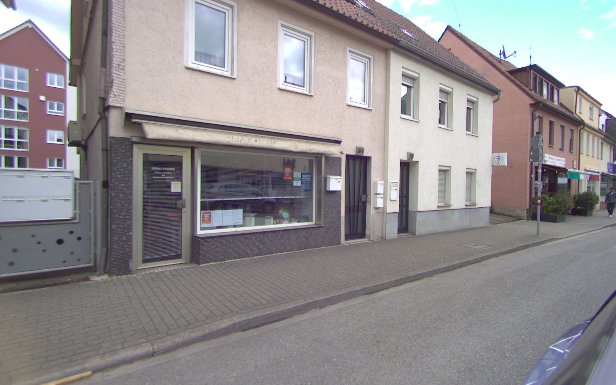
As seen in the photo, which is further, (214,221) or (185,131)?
(214,221)

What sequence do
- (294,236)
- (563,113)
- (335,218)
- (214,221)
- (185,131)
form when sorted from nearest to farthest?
1. (185,131)
2. (214,221)
3. (294,236)
4. (335,218)
5. (563,113)

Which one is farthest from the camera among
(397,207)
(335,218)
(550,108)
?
(550,108)

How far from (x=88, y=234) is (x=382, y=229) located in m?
6.71

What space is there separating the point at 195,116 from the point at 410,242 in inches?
237

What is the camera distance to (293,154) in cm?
723

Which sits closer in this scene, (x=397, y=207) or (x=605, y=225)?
(x=397, y=207)

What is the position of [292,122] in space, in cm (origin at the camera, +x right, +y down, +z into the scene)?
(-26, -138, 686)

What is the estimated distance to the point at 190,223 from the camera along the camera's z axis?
5879 millimetres

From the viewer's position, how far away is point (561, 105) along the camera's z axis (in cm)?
1875

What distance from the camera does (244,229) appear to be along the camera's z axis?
6.41 meters

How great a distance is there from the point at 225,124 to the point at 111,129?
1.78 meters

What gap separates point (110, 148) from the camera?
4906 mm

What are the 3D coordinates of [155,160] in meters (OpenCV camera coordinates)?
(-4.39, -0.81, 9.39)

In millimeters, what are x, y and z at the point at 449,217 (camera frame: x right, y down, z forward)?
(4954, 943, 10796)

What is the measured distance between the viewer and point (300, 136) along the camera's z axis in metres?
6.87

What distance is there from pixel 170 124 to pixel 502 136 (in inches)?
657

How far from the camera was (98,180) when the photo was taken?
502 cm

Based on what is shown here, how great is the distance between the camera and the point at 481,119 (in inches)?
475

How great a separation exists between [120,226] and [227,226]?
6.16ft

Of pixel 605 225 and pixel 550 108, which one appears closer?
pixel 605 225

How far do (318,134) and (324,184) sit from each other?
3.89 ft

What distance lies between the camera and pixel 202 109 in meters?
5.67
